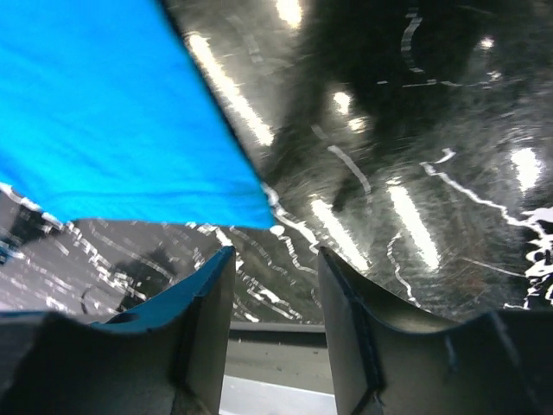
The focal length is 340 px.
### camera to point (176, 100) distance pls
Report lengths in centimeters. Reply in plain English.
Point (176, 100) sits 12 centimeters from the camera.

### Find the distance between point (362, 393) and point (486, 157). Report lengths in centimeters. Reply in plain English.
Point (486, 157) lies at a distance from point (362, 393) of about 8 centimeters.

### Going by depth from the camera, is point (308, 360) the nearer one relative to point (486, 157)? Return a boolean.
false

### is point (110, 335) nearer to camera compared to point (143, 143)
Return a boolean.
true

